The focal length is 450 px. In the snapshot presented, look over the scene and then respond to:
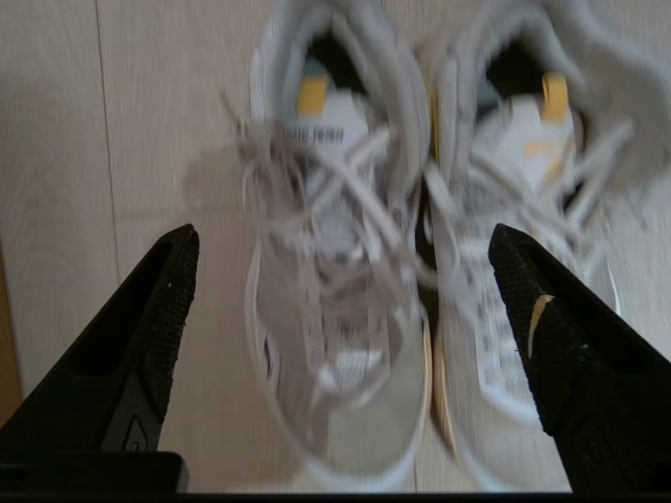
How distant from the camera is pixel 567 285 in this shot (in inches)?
3.77

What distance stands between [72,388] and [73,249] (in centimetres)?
32.9

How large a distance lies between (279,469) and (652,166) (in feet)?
1.129

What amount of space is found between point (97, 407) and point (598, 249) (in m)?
0.337

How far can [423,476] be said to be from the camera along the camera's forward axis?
33.2cm

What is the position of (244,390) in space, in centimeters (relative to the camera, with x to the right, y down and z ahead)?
(-7.1, 10.7, 34.2)

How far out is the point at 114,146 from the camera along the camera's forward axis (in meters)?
0.344

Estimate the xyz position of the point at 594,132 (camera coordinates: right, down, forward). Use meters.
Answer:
(0.178, -0.082, 0.320)

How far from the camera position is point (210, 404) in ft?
1.126

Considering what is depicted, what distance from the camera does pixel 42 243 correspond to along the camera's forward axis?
34.8 centimetres

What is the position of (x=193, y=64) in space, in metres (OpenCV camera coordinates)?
(-0.109, -0.144, 0.338)

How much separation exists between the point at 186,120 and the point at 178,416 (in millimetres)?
231

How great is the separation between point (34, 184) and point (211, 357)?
201 millimetres

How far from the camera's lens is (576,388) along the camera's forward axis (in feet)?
0.269

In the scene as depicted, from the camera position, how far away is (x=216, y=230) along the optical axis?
1.114 ft

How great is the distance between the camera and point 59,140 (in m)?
0.346

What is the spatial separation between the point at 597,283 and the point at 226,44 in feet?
1.046

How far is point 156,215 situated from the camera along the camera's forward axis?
34.2 centimetres
